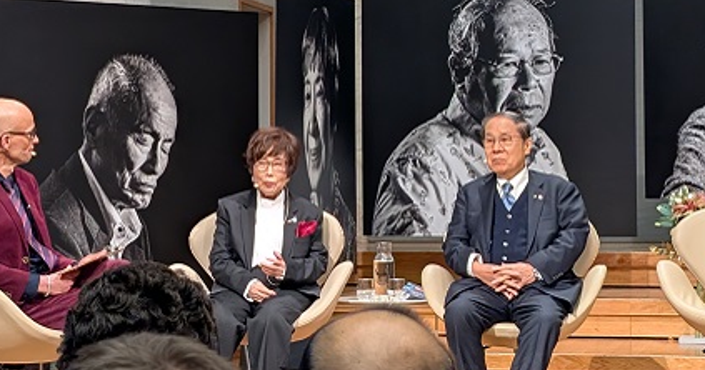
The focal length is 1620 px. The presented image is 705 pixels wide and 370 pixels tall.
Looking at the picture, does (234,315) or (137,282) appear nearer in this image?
(137,282)

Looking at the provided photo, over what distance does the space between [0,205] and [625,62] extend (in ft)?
17.0

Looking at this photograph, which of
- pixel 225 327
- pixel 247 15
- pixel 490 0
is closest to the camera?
pixel 225 327

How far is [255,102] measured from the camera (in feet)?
28.1

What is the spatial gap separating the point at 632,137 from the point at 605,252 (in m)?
0.88

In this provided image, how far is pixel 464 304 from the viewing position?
7.27m

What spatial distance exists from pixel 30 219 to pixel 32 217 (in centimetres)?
1

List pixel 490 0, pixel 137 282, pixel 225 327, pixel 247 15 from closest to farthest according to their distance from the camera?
pixel 137 282 < pixel 225 327 < pixel 247 15 < pixel 490 0

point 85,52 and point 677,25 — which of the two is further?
point 677,25

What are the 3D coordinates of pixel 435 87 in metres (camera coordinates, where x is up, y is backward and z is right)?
(0.66, -10.92, 0.56)

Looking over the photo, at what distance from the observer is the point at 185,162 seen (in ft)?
27.0

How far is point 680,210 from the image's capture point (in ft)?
28.8

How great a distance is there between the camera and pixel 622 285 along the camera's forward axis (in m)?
11.0

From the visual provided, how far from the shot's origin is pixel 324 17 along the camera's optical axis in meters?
9.65

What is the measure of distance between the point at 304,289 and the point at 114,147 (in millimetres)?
1294

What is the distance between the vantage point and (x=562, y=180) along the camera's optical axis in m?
7.57

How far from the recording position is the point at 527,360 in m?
7.12

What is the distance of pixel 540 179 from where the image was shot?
760 cm

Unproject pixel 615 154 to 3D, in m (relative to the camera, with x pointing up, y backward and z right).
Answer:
(0.20, -10.68, 1.72)

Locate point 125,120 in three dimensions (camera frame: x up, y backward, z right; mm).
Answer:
(317, -7987, -1122)

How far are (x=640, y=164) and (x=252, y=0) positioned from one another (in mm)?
3039

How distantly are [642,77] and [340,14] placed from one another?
2.74 metres
